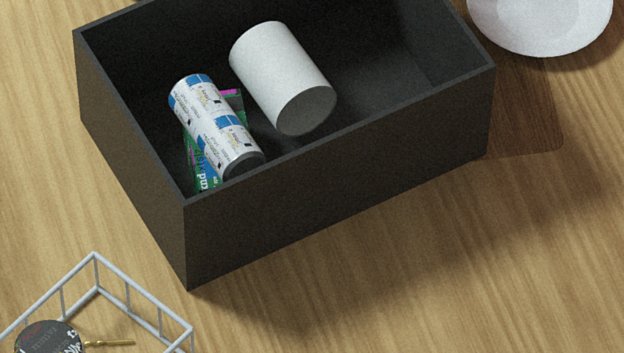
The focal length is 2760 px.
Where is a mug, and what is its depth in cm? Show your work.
Pixel: (282, 79)
Opposite edges: (246, 31), (317, 126)
Span in pixels = sqrt((317 - 246)**2 + (126 - 31)**2) = 119 px
Real span ~ 13.2 cm
Distance from the camera = focal length * real span / span in pixels = 2760 * 13.2 / 119 = 306.2 cm
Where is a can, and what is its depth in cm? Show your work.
Pixel: (215, 127)
Opposite edges: (194, 141), (234, 113)
Span in pixels = sqrt((234 - 194)**2 + (141 - 113)**2) = 49 px
Real span ~ 5.2 cm
Distance from the camera = focal length * real span / span in pixels = 2760 * 5.2 / 49 = 292.9 cm
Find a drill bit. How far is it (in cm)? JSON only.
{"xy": [110, 342], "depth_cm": 296.5}
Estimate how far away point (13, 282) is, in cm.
301.1
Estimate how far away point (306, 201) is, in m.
2.987
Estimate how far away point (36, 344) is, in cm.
279.4
